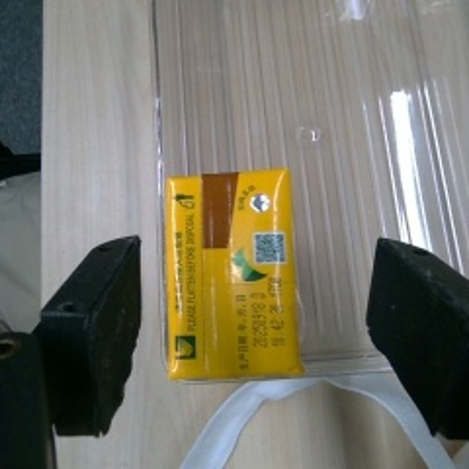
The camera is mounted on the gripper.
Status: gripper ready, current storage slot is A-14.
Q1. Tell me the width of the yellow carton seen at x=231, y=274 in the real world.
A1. 39 millimetres

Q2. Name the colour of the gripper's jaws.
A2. Black

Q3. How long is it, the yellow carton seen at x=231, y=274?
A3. 62 millimetres

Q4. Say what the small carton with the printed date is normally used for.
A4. Holding a drink

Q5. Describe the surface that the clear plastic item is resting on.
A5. A light wood-grain tabletop

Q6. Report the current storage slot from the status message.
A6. A-14

